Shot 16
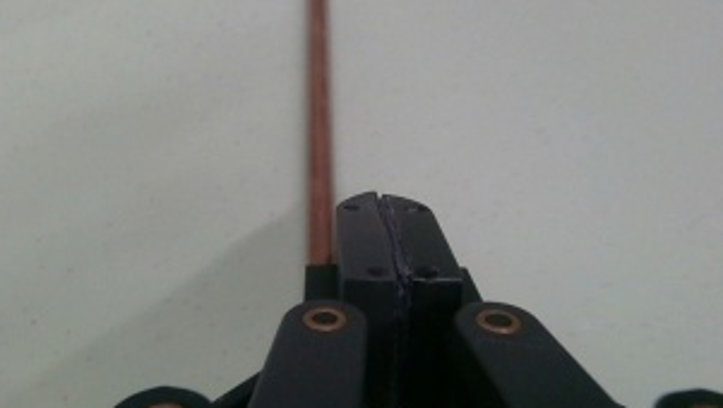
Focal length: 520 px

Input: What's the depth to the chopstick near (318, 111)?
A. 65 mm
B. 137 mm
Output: B.
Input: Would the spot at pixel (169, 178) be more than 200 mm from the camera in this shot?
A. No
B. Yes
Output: A.
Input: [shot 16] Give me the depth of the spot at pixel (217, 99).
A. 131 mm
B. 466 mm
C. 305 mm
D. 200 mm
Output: A.
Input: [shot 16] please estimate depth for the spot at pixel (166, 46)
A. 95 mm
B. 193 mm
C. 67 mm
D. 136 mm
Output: D.
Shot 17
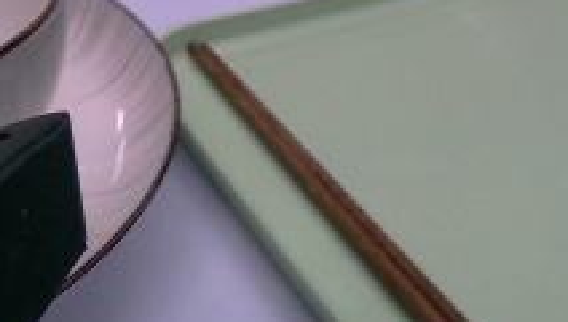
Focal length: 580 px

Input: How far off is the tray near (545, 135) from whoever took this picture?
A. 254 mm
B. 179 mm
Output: A.
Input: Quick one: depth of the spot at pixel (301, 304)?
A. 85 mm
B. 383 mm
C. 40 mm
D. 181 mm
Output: D.
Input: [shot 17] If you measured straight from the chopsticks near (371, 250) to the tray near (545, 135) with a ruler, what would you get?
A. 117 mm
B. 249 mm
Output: A.
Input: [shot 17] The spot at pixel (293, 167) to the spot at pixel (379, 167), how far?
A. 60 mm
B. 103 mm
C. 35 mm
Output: C.
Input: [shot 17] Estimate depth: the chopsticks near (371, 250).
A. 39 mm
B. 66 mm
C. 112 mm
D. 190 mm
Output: D.
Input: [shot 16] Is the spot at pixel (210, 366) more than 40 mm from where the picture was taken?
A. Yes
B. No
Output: A.
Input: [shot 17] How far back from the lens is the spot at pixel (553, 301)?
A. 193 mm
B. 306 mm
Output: A.
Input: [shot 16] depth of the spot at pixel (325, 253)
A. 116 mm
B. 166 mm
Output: A.
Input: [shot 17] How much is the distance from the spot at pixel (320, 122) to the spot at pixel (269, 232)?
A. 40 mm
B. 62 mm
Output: B.
